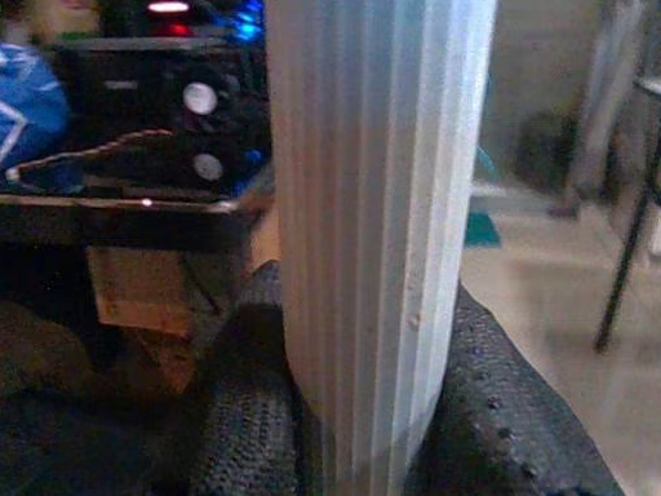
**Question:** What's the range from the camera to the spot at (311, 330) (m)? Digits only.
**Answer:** 0.062

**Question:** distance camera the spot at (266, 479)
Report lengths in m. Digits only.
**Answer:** 0.060

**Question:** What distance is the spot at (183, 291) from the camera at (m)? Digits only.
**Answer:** 0.801

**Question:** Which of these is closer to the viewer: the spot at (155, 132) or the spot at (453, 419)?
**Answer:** spot at (453, 419)

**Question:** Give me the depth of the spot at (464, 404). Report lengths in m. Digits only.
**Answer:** 0.066

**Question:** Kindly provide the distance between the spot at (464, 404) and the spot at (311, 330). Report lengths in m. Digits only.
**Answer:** 0.022

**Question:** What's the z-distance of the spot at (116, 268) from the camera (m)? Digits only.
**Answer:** 0.807

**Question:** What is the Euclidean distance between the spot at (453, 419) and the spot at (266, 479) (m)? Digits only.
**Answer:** 0.024

